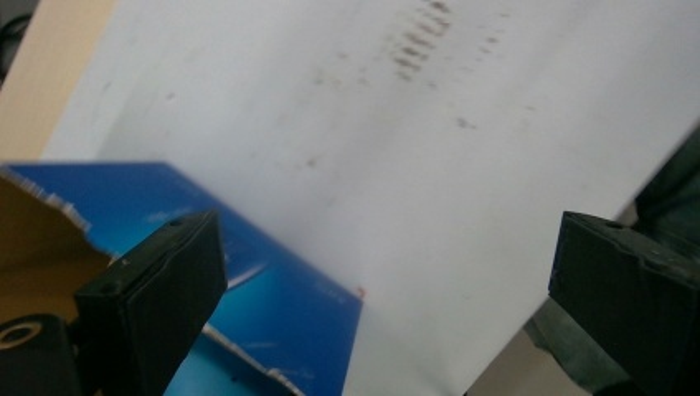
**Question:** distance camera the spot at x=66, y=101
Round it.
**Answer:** 36cm

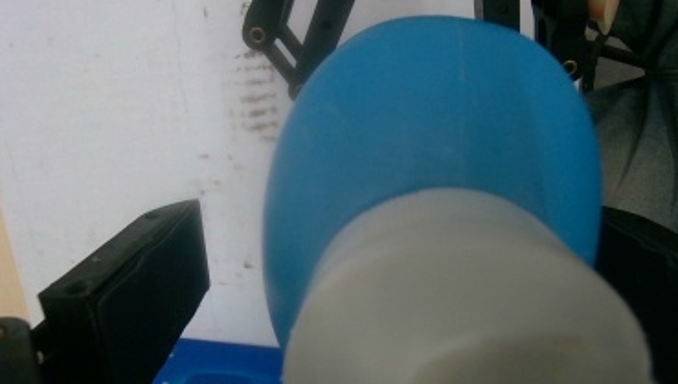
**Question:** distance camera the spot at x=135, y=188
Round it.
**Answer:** 35cm

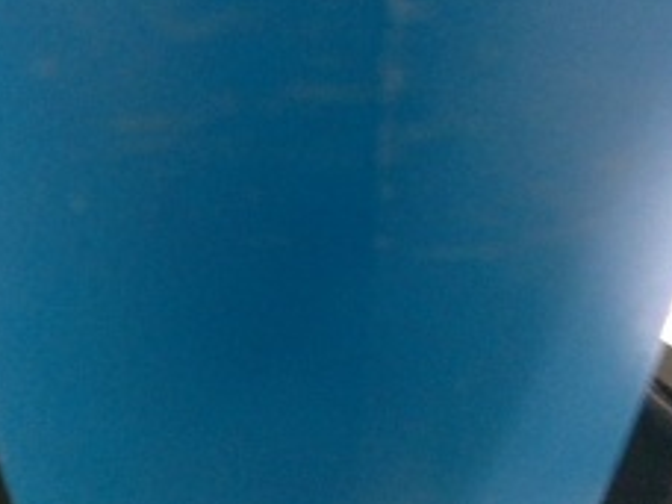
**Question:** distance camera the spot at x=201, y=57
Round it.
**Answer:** 3cm

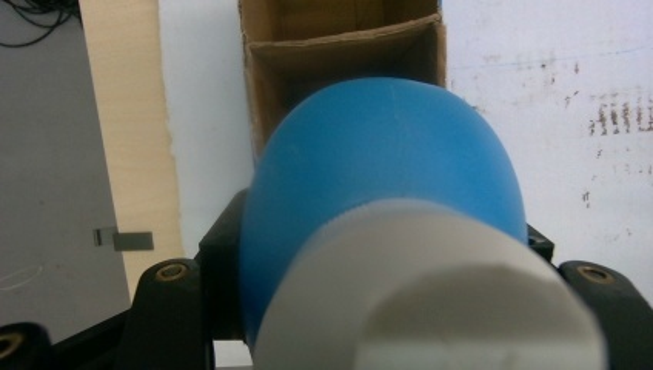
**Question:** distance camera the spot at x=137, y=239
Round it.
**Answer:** 37cm

